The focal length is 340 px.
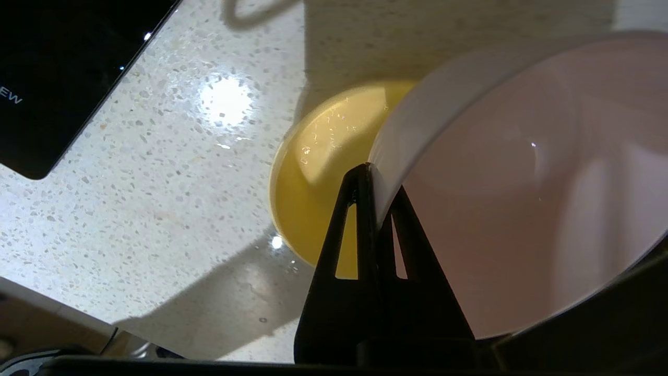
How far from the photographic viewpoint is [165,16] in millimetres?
165

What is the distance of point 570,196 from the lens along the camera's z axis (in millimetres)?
155

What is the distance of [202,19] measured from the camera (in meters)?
0.168

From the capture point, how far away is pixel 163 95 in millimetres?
186

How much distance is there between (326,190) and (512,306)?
0.383 feet

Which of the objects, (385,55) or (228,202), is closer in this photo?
(385,55)

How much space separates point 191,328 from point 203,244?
95 millimetres

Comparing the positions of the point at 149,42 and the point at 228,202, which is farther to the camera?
the point at 228,202

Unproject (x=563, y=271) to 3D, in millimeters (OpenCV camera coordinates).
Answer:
(103, 35, 152)

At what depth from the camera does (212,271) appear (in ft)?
0.848

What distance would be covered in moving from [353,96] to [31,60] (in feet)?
0.536

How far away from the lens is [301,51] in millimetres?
181

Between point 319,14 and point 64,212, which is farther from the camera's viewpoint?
point 64,212

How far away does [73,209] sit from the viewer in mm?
219

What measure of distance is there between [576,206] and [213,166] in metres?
0.196

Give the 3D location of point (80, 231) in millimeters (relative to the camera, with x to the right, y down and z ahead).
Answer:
(-173, 26, 228)

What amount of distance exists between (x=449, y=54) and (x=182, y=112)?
153 mm

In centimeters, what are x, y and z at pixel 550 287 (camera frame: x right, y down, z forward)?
(9.8, 4.3, 15.3)

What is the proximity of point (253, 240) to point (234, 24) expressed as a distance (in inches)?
5.60

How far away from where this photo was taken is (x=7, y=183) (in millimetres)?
205

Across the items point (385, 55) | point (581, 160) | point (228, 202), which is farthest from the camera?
point (228, 202)

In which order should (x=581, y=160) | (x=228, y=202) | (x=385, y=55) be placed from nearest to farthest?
1. (x=581, y=160)
2. (x=385, y=55)
3. (x=228, y=202)

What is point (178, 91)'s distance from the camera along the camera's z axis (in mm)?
186
